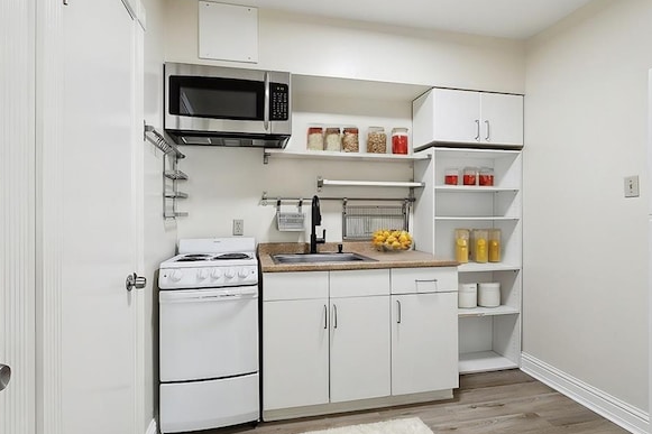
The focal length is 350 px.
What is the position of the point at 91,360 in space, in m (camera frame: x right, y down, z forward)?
(-0.76, 0.46, 1.14)

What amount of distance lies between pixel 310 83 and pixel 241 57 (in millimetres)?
506

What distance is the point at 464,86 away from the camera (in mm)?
2663

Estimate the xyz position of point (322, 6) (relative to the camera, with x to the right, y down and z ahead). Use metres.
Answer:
(-0.02, -1.40, 2.32)

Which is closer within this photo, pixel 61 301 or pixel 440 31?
pixel 61 301

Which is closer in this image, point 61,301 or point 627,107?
point 61,301

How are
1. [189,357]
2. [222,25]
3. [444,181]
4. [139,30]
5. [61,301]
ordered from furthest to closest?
[444,181] > [222,25] > [189,357] > [139,30] > [61,301]

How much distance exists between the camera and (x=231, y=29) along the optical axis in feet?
7.52

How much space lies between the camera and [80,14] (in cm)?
103

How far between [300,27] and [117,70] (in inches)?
55.8

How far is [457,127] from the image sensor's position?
8.67 ft

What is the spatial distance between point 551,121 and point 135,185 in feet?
8.89

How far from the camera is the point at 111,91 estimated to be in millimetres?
1290

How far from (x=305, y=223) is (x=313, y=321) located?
0.86 meters

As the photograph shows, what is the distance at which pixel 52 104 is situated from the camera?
860 millimetres

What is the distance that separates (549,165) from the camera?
101 inches

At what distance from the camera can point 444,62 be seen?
263cm

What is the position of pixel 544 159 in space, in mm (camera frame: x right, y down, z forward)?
(1606, -422, 2590)

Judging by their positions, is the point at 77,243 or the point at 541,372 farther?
the point at 541,372

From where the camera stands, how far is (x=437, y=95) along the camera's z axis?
261 cm

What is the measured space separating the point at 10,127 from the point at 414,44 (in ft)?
8.25

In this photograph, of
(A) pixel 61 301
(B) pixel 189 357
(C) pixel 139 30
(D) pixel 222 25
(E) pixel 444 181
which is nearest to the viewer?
(A) pixel 61 301

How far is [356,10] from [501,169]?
1.72m
